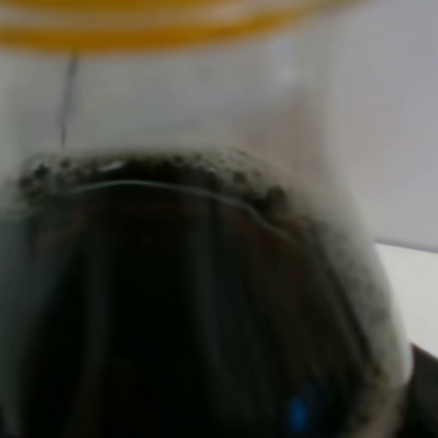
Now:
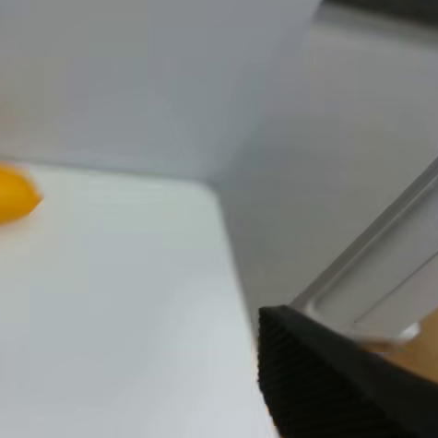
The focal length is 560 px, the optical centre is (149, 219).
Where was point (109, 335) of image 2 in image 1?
out of view
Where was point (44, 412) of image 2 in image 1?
out of view
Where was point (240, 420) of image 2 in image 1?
out of view
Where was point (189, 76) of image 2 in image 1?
out of view
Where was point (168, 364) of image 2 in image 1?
out of view
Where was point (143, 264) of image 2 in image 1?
out of view
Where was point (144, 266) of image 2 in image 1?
out of view
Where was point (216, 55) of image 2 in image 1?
out of view
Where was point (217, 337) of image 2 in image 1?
out of view
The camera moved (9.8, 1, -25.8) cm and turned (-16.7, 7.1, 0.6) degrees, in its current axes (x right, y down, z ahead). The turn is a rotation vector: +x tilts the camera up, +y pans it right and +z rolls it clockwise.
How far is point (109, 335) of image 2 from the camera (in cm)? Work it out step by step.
Same point in image 1: out of view, so can't triangulate
Depth by eye ≈ 46.0 cm
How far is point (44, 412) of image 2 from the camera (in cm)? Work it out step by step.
Same point in image 1: out of view, so can't triangulate
Depth by eye ≈ 40.9 cm
